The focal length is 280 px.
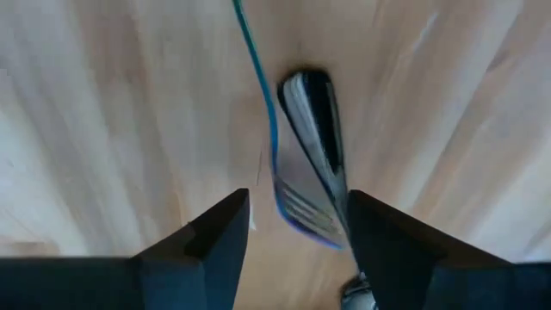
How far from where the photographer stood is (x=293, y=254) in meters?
0.156

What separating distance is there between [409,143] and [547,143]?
0.198ft

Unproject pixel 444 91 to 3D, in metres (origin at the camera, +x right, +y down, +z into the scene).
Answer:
(0.062, -0.023, 0.101)

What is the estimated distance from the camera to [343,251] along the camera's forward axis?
0.513ft

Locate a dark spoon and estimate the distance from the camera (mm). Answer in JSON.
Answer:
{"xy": [314, 108], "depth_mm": 97}

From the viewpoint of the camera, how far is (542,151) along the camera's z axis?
12.0cm

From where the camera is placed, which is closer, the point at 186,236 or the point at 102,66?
the point at 186,236

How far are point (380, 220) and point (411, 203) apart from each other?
67 mm

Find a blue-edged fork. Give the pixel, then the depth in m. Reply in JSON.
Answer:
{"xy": [296, 202], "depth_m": 0.131}

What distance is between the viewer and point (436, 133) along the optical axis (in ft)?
0.367

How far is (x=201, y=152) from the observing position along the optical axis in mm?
112

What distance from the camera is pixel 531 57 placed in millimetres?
95

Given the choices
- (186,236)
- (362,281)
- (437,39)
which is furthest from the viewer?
(362,281)

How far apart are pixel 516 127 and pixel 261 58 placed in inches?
4.17

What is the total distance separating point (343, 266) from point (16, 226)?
0.170m

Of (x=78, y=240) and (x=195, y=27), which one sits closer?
(x=195, y=27)

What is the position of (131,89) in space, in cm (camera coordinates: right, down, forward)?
(-4.9, -2.2, 9.5)

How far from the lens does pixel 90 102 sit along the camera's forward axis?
0.320ft

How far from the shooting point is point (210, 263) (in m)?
0.060
